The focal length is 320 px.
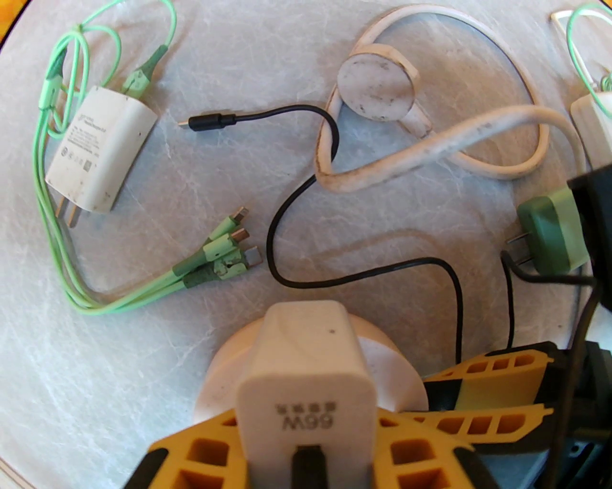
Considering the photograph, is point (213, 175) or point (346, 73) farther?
point (213, 175)

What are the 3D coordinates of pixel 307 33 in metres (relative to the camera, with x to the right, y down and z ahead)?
(0.003, -0.119, 0.141)

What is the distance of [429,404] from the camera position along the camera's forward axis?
125 mm

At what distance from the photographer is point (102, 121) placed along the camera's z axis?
119mm

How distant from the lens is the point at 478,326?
0.145m

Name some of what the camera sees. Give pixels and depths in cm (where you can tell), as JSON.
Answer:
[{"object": "white charger", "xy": [100, 152], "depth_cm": 12.0}, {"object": "black cable", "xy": [210, 122]}]

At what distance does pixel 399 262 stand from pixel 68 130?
0.592ft

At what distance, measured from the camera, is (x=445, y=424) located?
0.087m

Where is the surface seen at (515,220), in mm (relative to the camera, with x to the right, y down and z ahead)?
(115, -19, 143)

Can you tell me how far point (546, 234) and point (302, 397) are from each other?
0.142 metres

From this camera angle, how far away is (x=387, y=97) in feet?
0.394

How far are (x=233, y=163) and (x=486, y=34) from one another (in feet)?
0.590

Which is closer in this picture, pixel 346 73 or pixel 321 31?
pixel 346 73

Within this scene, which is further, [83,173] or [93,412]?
[93,412]

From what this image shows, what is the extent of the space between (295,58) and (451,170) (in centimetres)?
9.8

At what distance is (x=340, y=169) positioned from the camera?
5.64 inches

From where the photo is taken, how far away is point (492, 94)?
5.52 inches

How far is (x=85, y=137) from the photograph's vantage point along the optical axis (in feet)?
0.393
